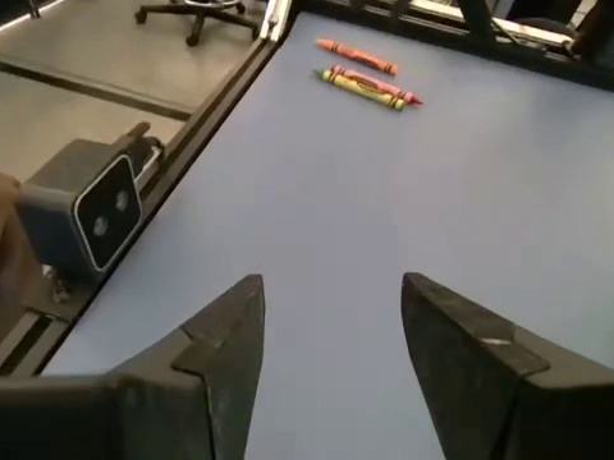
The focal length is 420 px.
The orange crayon at pixel column 334, row 46 is positioned to the gripper's right.
In gripper coordinates, the offset from the fingertips to the red crayon at pixel column 388, row 88 is 0.07 meters right, 0.04 meters up and 0.30 meters forward.
The fingertips would come level with the orange crayon at pixel column 334, row 46 after a forward move of 0.38 meters.
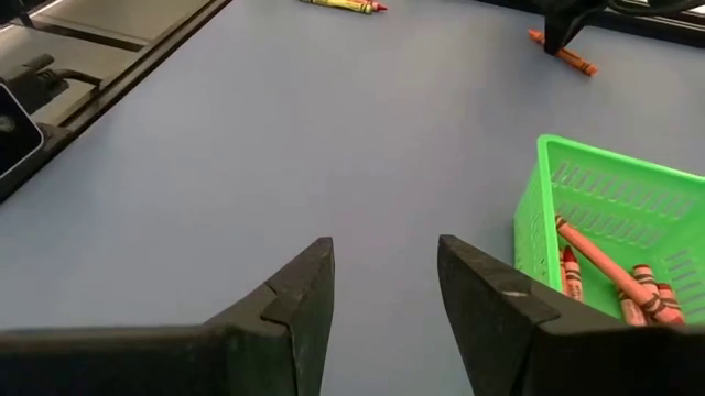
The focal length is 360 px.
The red crayon at pixel column 574, row 279 is positioned to the gripper's right.
In gripper coordinates, the offset from the fingertips to the orange crayon at pixel column 647, row 300 is 0.14 meters right, 0.06 meters down and 0.06 meters forward.
The fingertips would come level with the red crayon at pixel column 574, row 279 after a forward move of 0.07 meters.
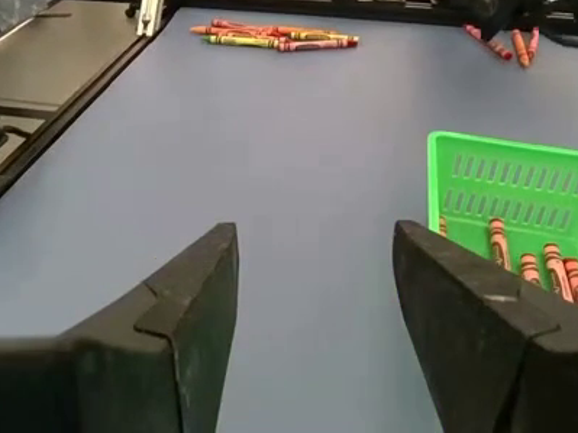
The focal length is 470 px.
The green tray at pixel column 570, row 199 is positioned to the gripper's right.
In gripper coordinates, the offset from the fingertips to the orange crayon at pixel column 551, row 251 is 0.15 meters right, 0.08 meters down and 0.15 meters forward.
The fingertips would come level with the green tray at pixel column 570, row 199 after a forward move of 0.16 meters.
